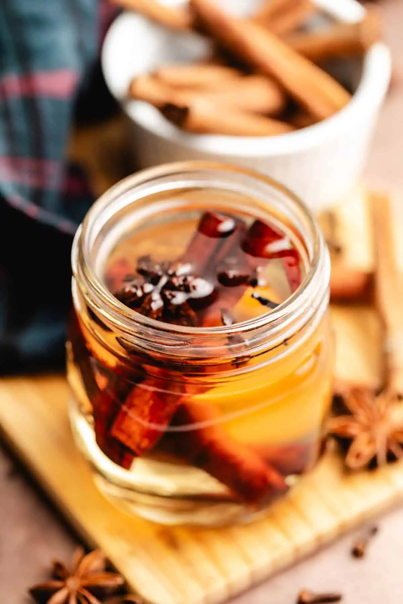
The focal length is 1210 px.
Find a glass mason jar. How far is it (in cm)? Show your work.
Location: (197, 376)
Endpoints: (182, 165), (209, 524)
Apparent span = sqrt((209 - 182)^2 + (524 - 165)^2) = 360 px
Physical span: about 10.7 cm
Distance from the camera = focal length * physical span / apparent span = 1210 * 10.7 / 360 = 36.0 cm
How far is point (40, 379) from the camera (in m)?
0.421
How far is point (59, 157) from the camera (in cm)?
46.2
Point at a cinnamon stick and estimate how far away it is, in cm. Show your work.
Location: (100, 397)
Endpoints: (72, 312), (126, 468)
Apparent span = sqrt((126 - 72)^2 + (468 - 312)^2) = 165 px
Physical span: about 4.9 cm
Distance from the camera = focal length * physical span / apparent span = 1210 * 4.9 / 165 = 35.9 cm
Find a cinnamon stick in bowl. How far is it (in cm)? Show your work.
Location: (217, 96)
Endpoints: (129, 90), (285, 96)
Apparent span = sqrt((285 - 129)^2 + (96 - 90)^2) = 156 px
Physical span: about 6.0 cm
Distance from the camera = focal length * physical span / apparent span = 1210 * 6.0 / 156 = 46.5 cm
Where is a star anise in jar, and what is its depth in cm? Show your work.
Location: (166, 292)
Endpoints: (124, 284), (212, 300)
Apparent span = sqrt((212 - 124)^2 + (300 - 284)^2) = 89 px
Physical span: about 2.6 cm
Distance from the camera = focal length * physical span / apparent span = 1210 * 2.6 / 89 = 35.3 cm
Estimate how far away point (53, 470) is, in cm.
39.5
